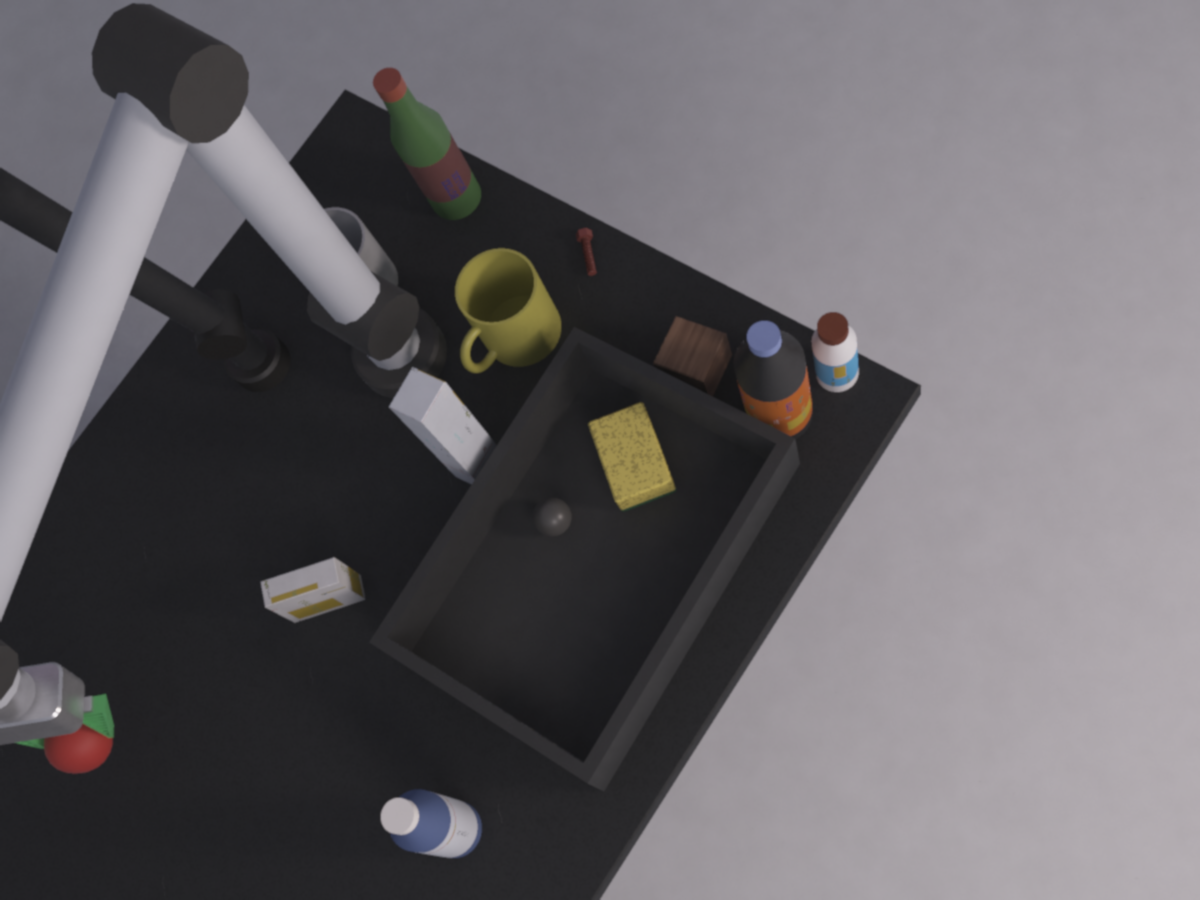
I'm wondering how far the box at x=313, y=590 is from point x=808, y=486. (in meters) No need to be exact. roughly 0.5 m
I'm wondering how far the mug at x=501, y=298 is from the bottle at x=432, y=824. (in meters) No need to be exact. roughly 0.6 m
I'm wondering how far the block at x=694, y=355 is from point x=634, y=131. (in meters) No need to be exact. roughly 1.1 m
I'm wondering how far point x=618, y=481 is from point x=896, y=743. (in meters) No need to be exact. roughly 0.8 m
